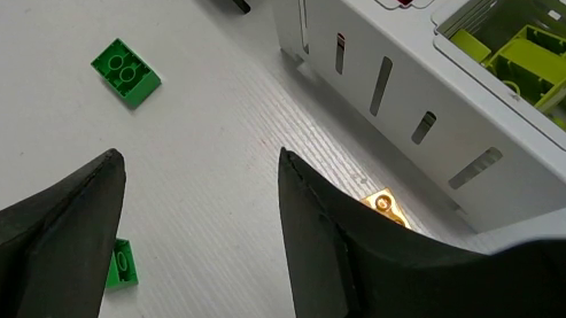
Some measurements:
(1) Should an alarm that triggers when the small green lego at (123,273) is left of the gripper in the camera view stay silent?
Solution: No
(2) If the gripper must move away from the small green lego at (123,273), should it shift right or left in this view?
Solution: Right
